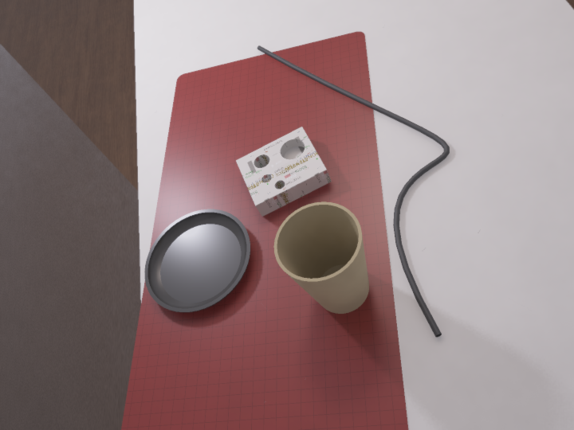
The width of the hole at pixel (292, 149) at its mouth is 32 millimetres.
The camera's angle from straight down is 37 degrees.
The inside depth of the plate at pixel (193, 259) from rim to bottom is 11 millimetres.
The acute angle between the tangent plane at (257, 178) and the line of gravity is 90 degrees.
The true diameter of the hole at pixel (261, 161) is 21 millimetres.
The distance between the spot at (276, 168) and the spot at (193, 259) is 152 millimetres.
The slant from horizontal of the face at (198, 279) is 0 degrees.
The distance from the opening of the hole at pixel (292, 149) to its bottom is 15 millimetres.
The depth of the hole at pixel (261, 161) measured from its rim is 20 millimetres.
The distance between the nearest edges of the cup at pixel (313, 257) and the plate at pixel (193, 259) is 81 millimetres.
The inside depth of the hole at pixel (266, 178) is 6 millimetres.
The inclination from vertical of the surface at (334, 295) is 7 degrees.
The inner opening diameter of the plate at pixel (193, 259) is 129 millimetres.
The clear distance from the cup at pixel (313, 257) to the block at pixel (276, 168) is 104 millimetres.
